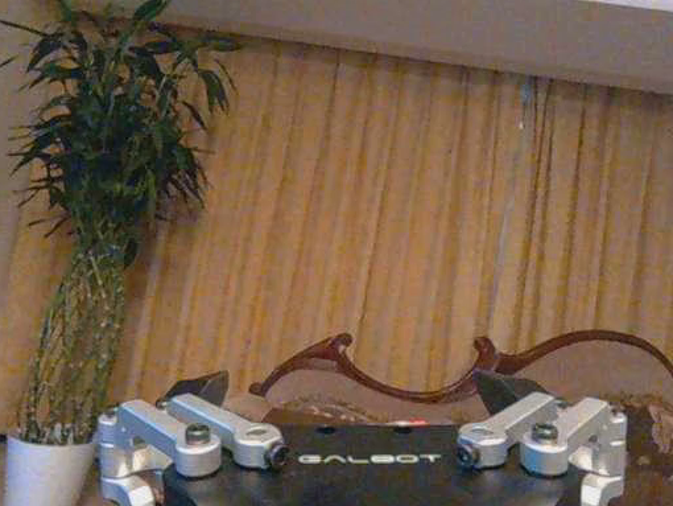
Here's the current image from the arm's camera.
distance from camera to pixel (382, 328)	2.62m.
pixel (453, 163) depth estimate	2.69m.
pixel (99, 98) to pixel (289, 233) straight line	1.10m.
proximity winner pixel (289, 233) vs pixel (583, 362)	Pixel (583, 362).
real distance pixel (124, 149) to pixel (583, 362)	1.96m.
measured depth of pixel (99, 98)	1.92m.
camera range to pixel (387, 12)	2.24m.
